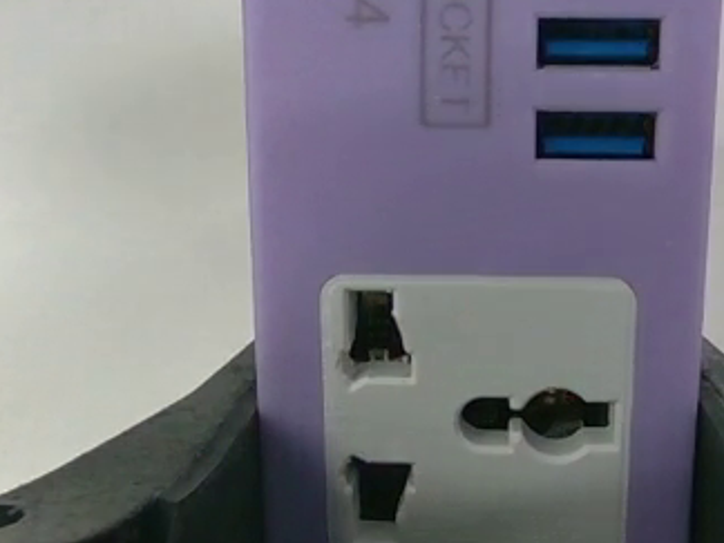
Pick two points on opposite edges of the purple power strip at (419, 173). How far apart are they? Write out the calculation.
Physical span ≈ 4.6 cm
Endpoints: (251, 173), (709, 173)
Span in the image = 709 − 251 = 458 px
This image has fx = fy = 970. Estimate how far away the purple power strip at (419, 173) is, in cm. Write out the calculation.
Depth = focal length × physical span ÷ span in the image = 970 × 4.6 ÷ 458 = 9.7 cm
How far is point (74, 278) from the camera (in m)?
0.327
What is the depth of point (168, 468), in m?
0.087
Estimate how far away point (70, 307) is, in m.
0.327
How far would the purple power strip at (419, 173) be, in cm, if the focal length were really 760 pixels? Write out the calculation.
Depth = focal length × physical span ÷ span in the image = 760 × 4.6 ÷ 458 = 7.6 cm
